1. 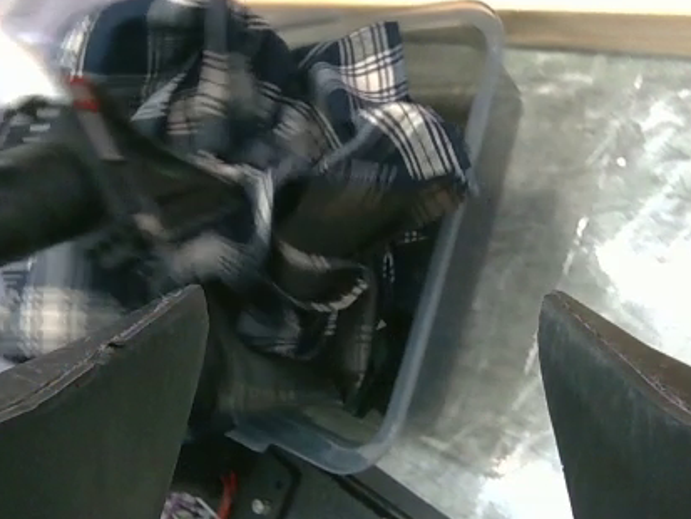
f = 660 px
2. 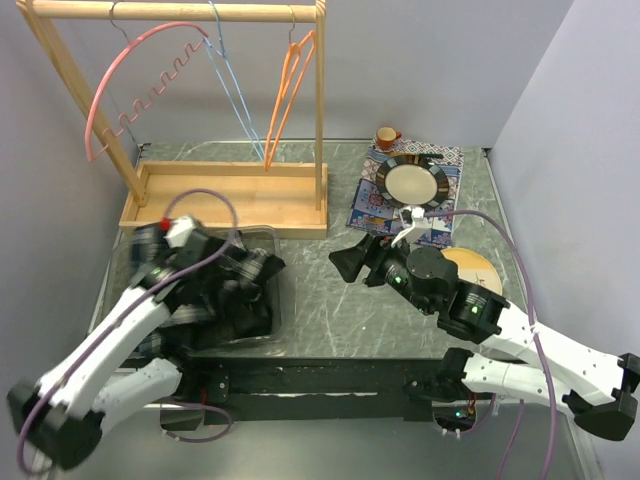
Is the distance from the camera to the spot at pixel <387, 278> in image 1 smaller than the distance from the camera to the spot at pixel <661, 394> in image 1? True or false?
False
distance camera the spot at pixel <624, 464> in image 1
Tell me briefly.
It's about 9.2 centimetres away.
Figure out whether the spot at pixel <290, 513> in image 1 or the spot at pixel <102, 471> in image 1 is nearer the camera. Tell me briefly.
Should be the spot at pixel <102, 471> in image 1.
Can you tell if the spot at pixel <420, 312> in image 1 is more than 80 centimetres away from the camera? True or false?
False
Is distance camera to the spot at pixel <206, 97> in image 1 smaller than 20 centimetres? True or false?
False
